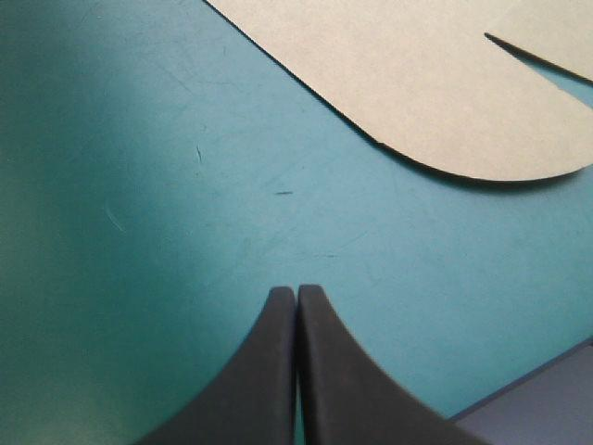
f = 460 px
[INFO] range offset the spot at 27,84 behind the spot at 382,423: 20.2cm
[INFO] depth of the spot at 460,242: 23.7cm
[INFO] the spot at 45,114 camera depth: 25.7cm
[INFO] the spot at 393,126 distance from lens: 26.1cm
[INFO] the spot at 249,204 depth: 24.1cm
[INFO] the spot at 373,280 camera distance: 22.8cm
